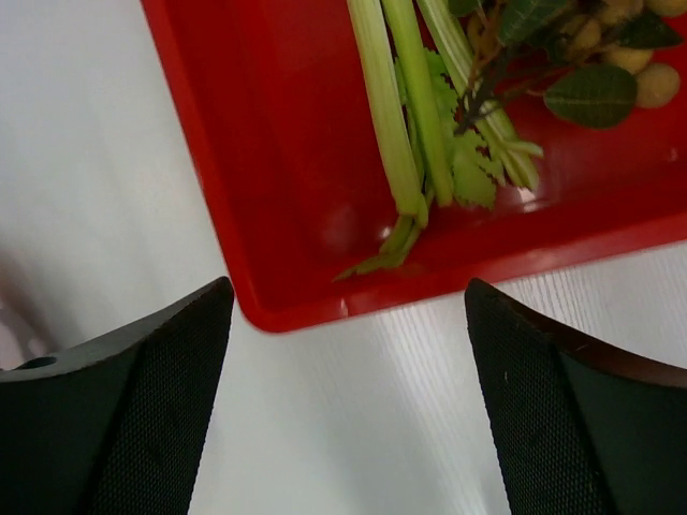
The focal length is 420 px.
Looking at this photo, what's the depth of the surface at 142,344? The surface at 142,344 sits about 8.6 cm away.
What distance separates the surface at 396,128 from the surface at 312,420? Close to 22.8 cm.
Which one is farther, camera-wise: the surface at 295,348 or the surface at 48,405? The surface at 295,348 is deeper.
